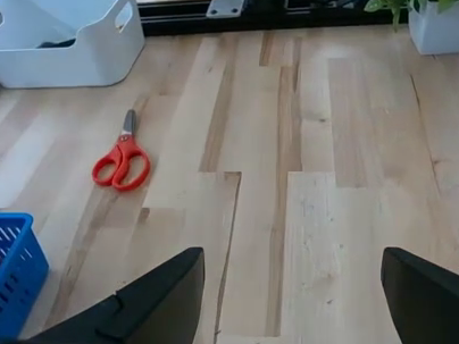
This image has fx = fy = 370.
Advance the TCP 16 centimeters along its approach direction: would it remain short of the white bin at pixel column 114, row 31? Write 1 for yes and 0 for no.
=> 1
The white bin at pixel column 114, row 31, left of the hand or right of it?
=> left
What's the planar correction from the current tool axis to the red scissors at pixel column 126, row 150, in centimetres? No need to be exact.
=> left by 15; down by 3
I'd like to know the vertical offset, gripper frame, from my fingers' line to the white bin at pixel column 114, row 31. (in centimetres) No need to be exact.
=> up by 9
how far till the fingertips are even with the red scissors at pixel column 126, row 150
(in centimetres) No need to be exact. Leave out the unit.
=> 28
